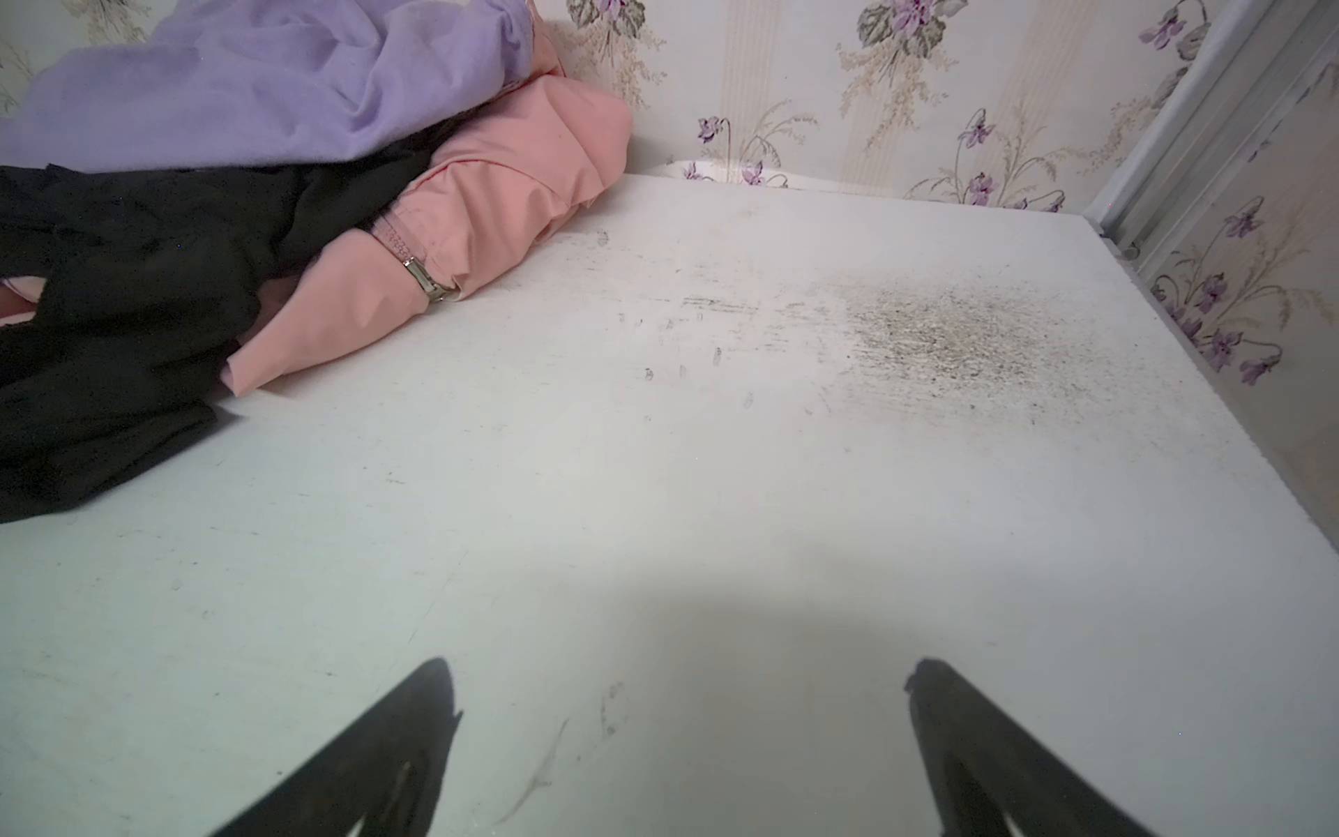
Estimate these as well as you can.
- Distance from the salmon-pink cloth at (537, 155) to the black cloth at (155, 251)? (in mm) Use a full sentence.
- Measured point to point, the black cloth at (155, 251) and the salmon-pink cloth at (537, 155) are 181 millimetres apart.
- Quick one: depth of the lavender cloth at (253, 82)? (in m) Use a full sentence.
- The lavender cloth at (253, 82) is at a depth of 0.239 metres.
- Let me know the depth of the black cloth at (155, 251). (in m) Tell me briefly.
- The black cloth at (155, 251) sits 0.202 metres from the camera.
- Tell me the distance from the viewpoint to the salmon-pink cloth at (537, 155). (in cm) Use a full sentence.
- From where the picture was taken, the salmon-pink cloth at (537, 155) is about 28.2 centimetres away.
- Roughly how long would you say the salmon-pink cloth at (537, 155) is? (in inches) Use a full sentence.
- The true length of the salmon-pink cloth at (537, 155), not its pixel size, is 10.4 inches.
